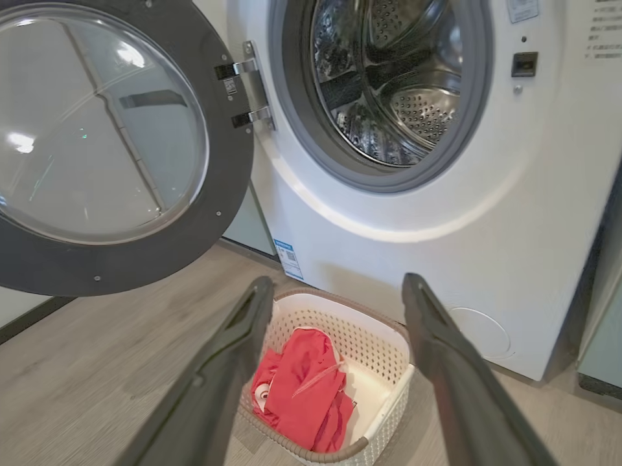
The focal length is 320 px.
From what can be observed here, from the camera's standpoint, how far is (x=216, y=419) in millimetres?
62

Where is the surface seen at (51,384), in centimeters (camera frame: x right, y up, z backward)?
(-59.3, -34.7, -73.7)

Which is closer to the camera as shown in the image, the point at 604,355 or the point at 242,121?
the point at 604,355

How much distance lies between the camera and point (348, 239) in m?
0.583

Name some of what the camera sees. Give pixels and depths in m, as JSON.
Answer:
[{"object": "washing machine door", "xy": [70, 129], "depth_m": 0.433}, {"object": "white washing machine", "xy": [440, 233], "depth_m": 0.442}, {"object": "basket", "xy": [388, 343], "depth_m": 0.498}]

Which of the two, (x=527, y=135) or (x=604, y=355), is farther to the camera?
(x=604, y=355)

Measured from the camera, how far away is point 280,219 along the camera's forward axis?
704 mm

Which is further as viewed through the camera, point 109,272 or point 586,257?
point 109,272

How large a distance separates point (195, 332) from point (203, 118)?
1.706 ft

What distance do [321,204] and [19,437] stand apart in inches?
29.74

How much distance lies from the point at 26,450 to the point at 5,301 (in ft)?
1.706

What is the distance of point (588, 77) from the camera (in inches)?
9.60

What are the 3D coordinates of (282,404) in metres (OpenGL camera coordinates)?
(-0.042, -0.253, -0.464)

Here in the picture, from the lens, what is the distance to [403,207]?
48.1 cm

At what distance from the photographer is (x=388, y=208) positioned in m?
0.502

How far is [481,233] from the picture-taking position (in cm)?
39.5

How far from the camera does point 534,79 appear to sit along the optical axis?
0.934 ft

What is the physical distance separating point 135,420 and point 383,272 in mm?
548
